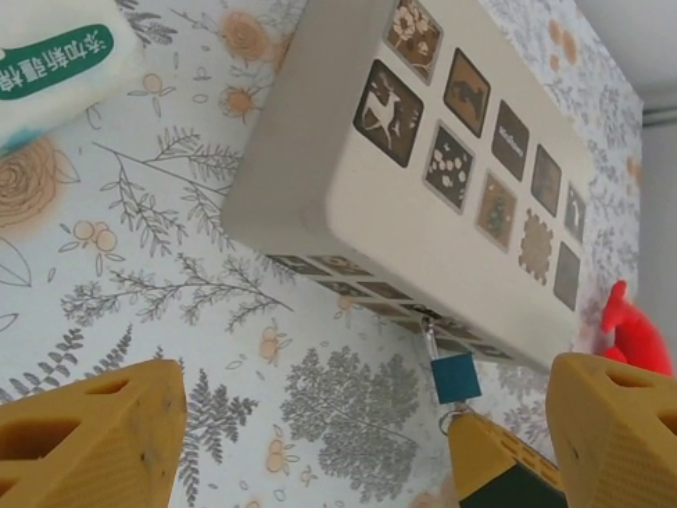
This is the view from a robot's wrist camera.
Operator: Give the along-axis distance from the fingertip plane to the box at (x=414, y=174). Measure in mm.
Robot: 167 millimeters
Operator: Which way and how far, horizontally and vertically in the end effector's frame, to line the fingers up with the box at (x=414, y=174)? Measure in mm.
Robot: right by 24 millimeters / down by 37 millimeters
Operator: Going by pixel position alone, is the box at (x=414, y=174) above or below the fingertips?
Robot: above
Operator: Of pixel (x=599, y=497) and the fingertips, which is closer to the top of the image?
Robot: the fingertips
